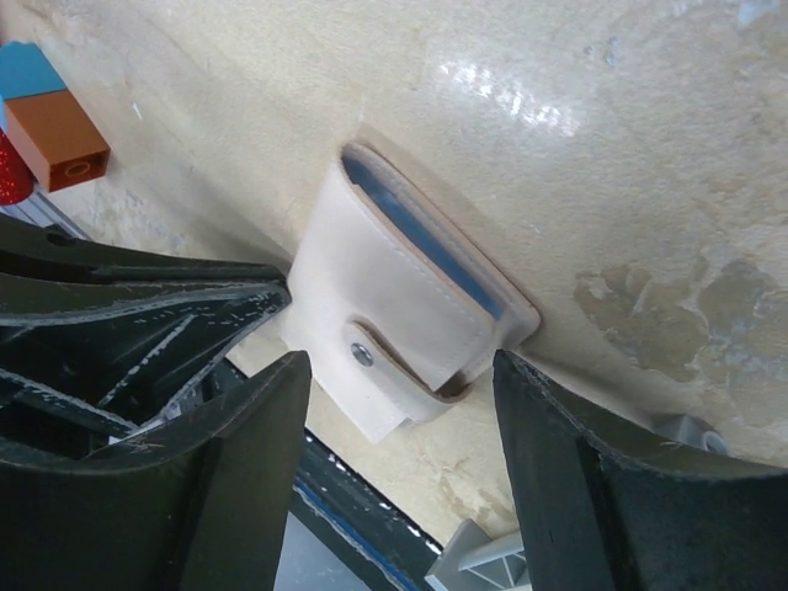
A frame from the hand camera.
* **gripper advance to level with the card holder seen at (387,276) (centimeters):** 2
